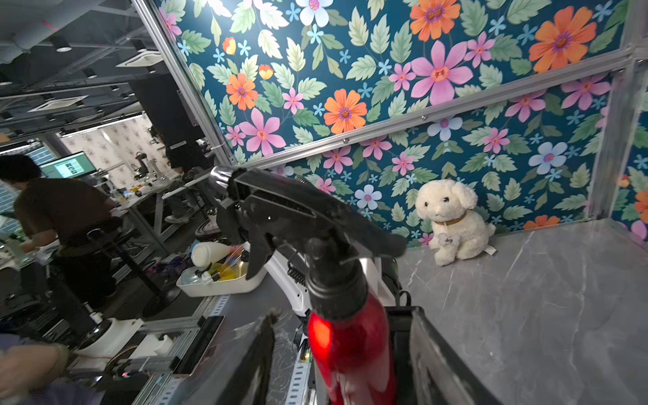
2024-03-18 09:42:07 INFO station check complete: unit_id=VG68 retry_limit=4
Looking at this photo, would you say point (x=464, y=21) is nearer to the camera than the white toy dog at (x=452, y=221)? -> yes
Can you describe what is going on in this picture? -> A shiny red bottle with a black top stands close to the camera, between dark gripper fingers. Behind it, a plush dog sits on a grey surface in front of a dark teal panel covered in colourful flowers and leaves. To the left is an office or workshop space where a person in dark clothes sits near a computer screen.
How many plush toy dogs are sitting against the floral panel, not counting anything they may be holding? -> Just one.
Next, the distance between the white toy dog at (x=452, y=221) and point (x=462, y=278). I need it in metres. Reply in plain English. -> distance from the white toy dog at (x=452, y=221) to point (x=462, y=278) is roughly 0.145 m
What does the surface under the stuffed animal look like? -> It is a smooth grey surface with a marble-like pattern.
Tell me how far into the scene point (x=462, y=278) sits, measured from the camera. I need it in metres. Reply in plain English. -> Point (x=462, y=278) is at a depth of 0.611 m.
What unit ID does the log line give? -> VG68
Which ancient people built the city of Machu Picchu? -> The Inca built Machu Picchu in the 15th century.
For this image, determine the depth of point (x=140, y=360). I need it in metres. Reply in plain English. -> Point (x=140, y=360) lies at roughly 0.710 m from the camera.
